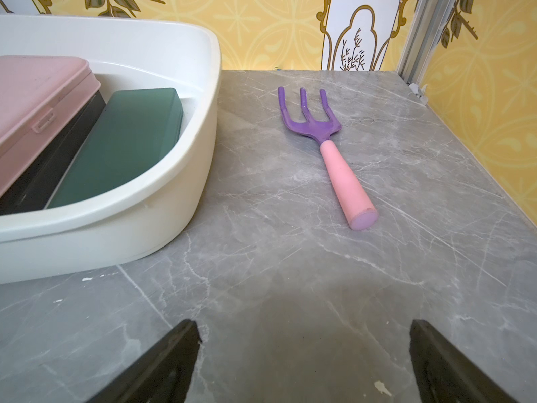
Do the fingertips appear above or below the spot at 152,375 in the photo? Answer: The fingertips appear above the spot at 152,375 in the photo.
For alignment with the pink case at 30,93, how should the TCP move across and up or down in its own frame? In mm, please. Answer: Shift 235 millimeters left and 79 millimeters up.
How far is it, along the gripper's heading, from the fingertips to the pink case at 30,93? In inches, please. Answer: Estimated 6.0 inches.
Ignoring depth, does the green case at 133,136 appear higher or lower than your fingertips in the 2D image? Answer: In the 2D image, the green case at 133,136 appears higher than the fingertips.
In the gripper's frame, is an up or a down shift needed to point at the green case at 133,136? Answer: Move the gripper up.
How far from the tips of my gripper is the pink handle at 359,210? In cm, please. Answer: Approximately 11.7 centimeters.
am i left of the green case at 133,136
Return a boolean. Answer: false
